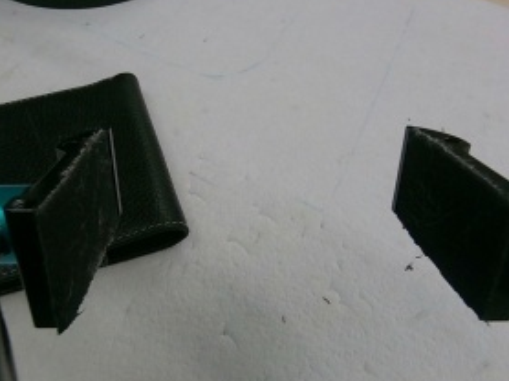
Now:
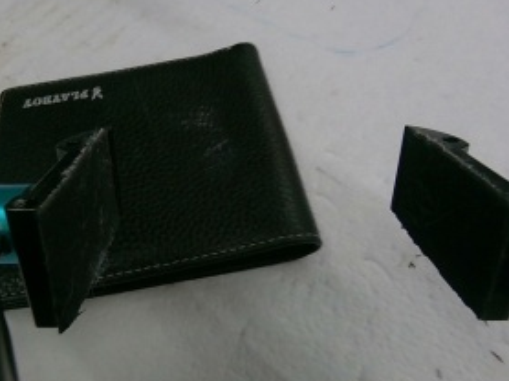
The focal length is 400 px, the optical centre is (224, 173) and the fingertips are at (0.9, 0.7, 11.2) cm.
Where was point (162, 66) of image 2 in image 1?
[51, 96]
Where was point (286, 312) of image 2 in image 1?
[163, 288]
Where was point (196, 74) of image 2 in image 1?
[82, 101]
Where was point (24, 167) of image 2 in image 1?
out of view
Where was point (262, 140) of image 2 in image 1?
[138, 151]
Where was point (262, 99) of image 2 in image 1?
[138, 119]
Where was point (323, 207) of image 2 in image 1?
[194, 203]
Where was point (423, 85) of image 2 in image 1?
[277, 100]
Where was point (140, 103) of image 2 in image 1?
[31, 129]
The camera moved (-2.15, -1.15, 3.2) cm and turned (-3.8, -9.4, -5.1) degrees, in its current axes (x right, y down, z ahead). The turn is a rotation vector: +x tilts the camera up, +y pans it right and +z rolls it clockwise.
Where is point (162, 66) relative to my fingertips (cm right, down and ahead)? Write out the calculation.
In image 1: (51, 96)
Lens distortion: small
With the camera's turn undone = (51, 96) rotated by (3.8, 9.4, 5.1) degrees = (130, 61)
Shift in x = 130 - 162 = -32 px
Pixels from centre = 130 - 224 = -94 px
Depth = (focal length × move right - pixels from centre × move ahead) / shift = (400 × (-2.15) - (-94) × 3.2) / (-32) = (-860 - (-300.8)) / (-32) = -559.2 / (-32) = 17.5 cm
Right of the camera = (x - centre x) × depth / focal length = (162 - 224) × 17.5 / 400 = -2.7 cm
Down from the camera = (y - centre y) × depth / focal length = (66 - 173) × 17.5 / 400 = -4.7 cm
Offset = (right, down, depth) - fingertips = (-2.7, -4.7, 17.5) - (0.9, 0.7, 11.2) = (-3.6, -5.4, 6.3) cm
Would closing now pinch that exact spot? no
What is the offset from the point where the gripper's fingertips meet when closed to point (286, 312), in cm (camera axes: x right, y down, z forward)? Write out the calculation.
In image 1: (163, 288)
Lens distortion: small
With the camera's turn undone = (163, 288) rotated by (3.8, 9.4, 5.1) degrees = (221, 256)
Shift in x = 221 - 286 = -65 px
Pixels from centre = 221 - 224 = -3 px
Depth = (focal length × move right - pixels from centre × move ahead) / shift = (400 × (-2.15) - (-3) × 3.2) / (-65) = (-860 - (-9.6)) / (-65) = -850.4 / (-65) = 13.1 cm
Right of the camera = (x - centre x) × depth / focal length = (286 - 224) × 13.1 / 400 = 2.0 cm
Down from the camera = (y - centre y) × depth / focal length = (312 - 173) × 13.1 / 400 = 4.6 cm
Offset = (right, down, depth) - fingertips = (2.0, 4.6, 13.1) - (0.9, 0.7, 11.2) = (1.1, 3.9, 1.9) cm
Would closing now pinch that exact spot? no
